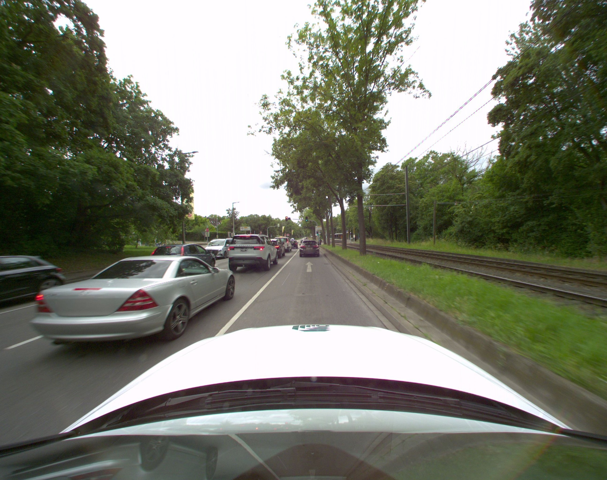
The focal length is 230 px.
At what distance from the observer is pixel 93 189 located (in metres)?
13.2

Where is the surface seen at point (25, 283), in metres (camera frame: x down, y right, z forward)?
(1.23, -7.95, 6.39)

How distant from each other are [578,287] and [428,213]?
26.0m

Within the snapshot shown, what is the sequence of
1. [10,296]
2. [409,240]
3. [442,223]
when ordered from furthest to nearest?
[409,240] → [442,223] → [10,296]

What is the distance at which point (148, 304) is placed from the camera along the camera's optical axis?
3.19m

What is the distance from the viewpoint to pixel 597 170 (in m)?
10.9

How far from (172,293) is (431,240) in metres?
26.0

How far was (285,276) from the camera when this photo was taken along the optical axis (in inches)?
369

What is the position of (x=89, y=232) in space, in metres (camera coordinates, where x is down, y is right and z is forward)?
(-0.53, -20.38, 21.22)

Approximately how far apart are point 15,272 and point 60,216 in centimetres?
2092

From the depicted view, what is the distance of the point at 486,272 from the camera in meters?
9.52

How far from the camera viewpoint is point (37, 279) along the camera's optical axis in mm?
6665

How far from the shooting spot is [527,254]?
559 inches

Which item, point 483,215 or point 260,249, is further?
point 483,215

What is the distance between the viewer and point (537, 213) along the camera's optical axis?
15839 millimetres

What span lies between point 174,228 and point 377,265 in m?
19.9

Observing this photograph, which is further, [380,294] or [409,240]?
[409,240]

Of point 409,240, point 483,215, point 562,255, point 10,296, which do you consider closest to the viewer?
point 10,296

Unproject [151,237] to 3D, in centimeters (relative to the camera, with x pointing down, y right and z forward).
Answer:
(-22, -2219, 3234)

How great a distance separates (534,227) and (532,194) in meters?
2.33

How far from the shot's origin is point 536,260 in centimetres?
1170

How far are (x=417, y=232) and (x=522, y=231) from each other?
16571mm

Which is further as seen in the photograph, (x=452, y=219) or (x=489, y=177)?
(x=452, y=219)
